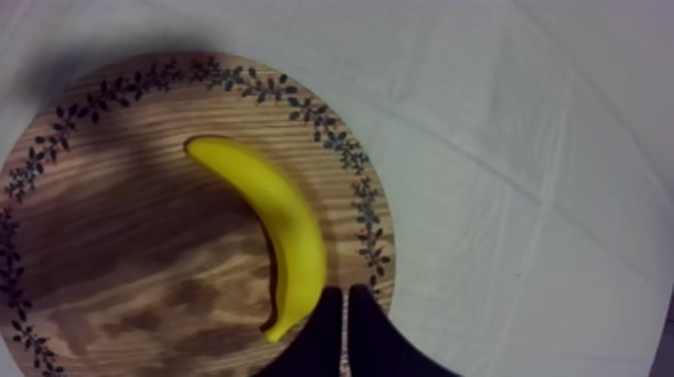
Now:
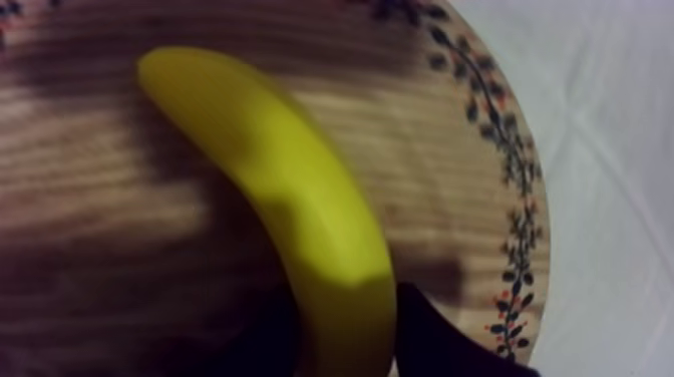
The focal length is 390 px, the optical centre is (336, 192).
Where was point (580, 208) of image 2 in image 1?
[416, 165]
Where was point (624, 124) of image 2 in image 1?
[446, 104]
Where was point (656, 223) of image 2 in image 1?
[499, 163]
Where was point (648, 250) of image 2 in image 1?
[496, 183]
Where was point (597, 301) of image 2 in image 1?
[454, 224]
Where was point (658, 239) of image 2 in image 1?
[506, 174]
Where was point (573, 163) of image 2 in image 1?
[403, 140]
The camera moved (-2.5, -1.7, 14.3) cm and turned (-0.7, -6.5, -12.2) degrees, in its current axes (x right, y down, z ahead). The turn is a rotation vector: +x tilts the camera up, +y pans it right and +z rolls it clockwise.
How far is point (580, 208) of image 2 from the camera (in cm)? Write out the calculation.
Match in image 1: (416, 165)
Lens distortion: too large to triangulate
Estimated depth ≈ 18.8 cm
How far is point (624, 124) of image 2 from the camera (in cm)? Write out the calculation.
Match in image 1: (446, 104)
Lens distortion: too large to triangulate
Estimated depth ≈ 19.6 cm
